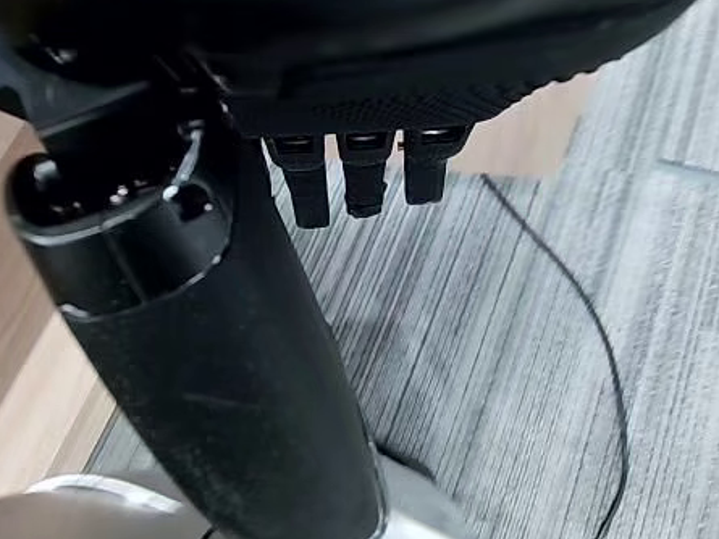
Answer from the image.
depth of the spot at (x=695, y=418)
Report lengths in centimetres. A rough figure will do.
About 53 centimetres

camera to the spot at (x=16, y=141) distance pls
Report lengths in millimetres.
About 683 millimetres

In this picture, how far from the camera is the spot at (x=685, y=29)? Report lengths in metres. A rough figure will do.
About 0.66 metres

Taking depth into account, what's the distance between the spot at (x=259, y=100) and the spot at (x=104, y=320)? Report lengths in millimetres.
About 40 millimetres

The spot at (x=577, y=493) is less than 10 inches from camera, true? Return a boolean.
False

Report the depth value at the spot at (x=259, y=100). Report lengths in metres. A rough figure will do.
About 0.06 metres

